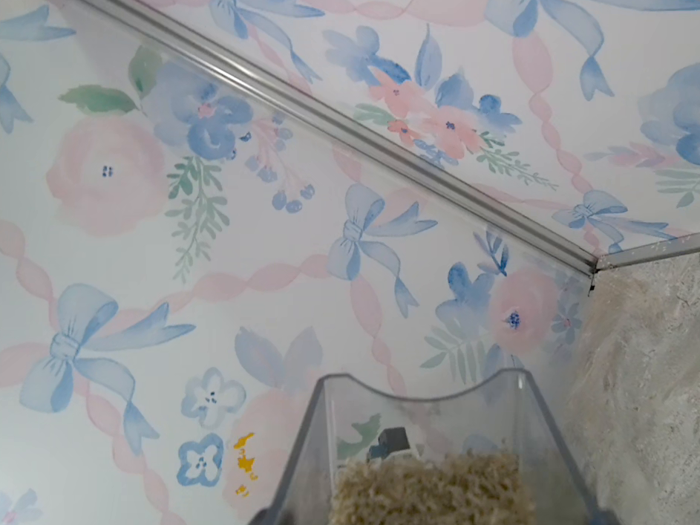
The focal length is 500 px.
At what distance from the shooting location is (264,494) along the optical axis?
0.707m

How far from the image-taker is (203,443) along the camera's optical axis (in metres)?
0.700

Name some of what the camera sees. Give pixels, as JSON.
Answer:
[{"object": "tray", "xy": [556, 485]}]

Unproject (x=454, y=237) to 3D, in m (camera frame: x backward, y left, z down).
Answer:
(-0.798, -0.174, -0.039)

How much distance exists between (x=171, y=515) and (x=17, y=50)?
572mm

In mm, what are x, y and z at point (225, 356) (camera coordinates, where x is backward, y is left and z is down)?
(-716, 158, 117)

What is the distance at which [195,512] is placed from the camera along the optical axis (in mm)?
690

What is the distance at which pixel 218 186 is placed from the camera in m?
0.737

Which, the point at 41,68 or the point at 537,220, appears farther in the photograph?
the point at 537,220

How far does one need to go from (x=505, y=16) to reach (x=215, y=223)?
1.503 feet

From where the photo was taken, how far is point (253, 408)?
71.5 cm

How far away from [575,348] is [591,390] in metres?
0.153

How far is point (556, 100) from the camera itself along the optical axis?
1.698 ft

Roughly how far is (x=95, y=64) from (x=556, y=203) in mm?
652

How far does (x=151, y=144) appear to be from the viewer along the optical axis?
2.377 ft

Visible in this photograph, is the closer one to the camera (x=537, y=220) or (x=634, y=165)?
(x=634, y=165)

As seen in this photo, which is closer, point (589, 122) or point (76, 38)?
point (589, 122)

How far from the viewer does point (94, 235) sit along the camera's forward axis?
70.0 cm
